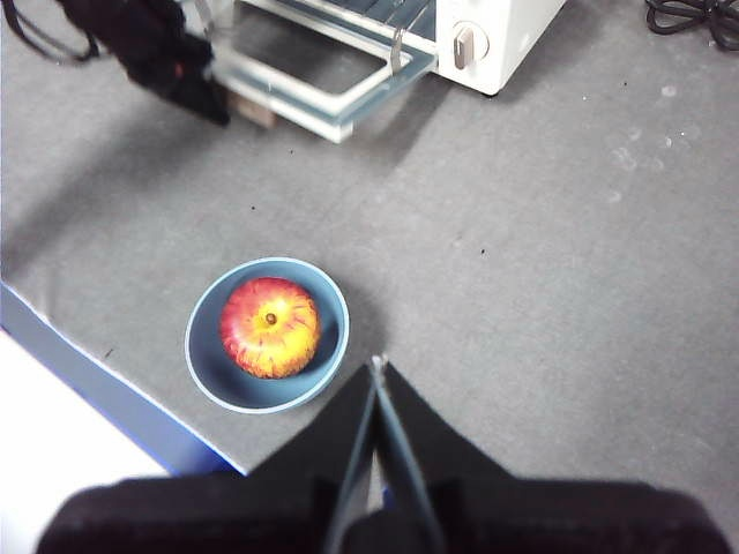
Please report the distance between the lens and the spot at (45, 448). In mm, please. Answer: 415
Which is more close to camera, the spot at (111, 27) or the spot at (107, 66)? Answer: spot at (111, 27)
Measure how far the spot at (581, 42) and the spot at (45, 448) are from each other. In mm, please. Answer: 631
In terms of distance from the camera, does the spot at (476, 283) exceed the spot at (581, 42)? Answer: Nope
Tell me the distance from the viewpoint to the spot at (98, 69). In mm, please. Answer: 595
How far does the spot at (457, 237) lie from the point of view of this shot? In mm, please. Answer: 466
